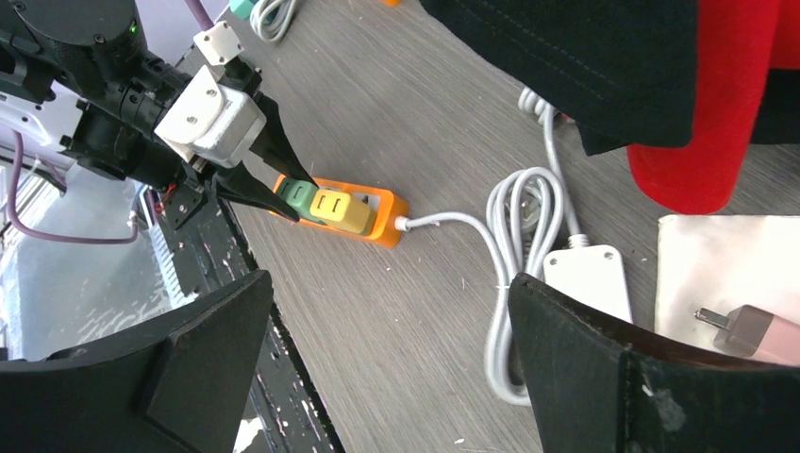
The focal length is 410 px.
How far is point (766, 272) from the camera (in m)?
0.252
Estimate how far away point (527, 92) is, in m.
0.365
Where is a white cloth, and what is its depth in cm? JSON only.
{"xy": [728, 255], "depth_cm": 25.8}
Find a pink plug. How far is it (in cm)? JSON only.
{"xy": [757, 335], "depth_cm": 22.4}
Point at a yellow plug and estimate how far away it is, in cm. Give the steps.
Location: (340, 209)
Endpoints: (314, 199), (373, 224)
Size in the image = √((373 - 314)² + (224 - 199)²) = 64 px
Actual size ≈ 5.6 cm
Distance = focal length × actual size / size in the image = 410 × 5.6 / 64 = 35.9 cm
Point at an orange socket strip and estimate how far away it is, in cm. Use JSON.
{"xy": [384, 236], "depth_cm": 37.7}
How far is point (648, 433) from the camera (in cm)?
6.7
